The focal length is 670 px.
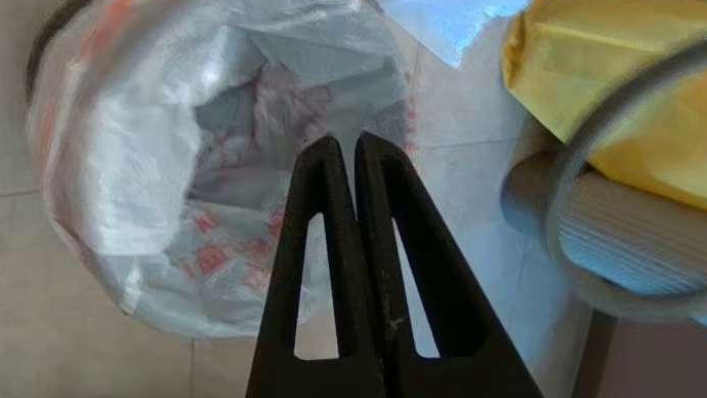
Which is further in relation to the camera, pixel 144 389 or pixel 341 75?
pixel 144 389

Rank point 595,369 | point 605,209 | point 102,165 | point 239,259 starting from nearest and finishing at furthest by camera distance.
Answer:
point 102,165
point 239,259
point 605,209
point 595,369

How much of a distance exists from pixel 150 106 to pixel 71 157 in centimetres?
5.1

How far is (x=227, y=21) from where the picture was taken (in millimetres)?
383

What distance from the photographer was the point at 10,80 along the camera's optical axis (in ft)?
1.86

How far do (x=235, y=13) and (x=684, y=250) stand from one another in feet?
2.16

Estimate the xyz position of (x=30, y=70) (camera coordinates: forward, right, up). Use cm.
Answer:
(56.6, -28.8, 11.5)

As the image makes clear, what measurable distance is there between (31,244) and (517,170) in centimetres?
66.8

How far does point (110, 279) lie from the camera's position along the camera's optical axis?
386mm

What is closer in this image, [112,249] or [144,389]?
[112,249]

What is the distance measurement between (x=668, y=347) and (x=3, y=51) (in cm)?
117.4

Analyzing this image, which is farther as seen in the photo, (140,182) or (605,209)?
(605,209)

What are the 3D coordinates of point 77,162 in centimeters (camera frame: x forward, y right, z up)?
(34.3, -14.8, 2.0)

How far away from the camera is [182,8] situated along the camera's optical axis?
351 mm

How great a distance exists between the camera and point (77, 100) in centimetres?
34.7

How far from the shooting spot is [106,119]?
0.34 m

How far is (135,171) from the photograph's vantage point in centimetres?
36.1

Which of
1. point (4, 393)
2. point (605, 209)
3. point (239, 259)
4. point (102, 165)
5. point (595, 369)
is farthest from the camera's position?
point (595, 369)

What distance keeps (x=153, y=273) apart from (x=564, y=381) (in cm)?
115.0

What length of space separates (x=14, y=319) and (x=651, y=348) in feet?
3.59

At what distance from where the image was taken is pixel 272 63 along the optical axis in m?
0.49

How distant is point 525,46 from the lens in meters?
0.88

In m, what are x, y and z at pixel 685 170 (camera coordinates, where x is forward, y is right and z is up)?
(0.784, 0.372, 0.033)
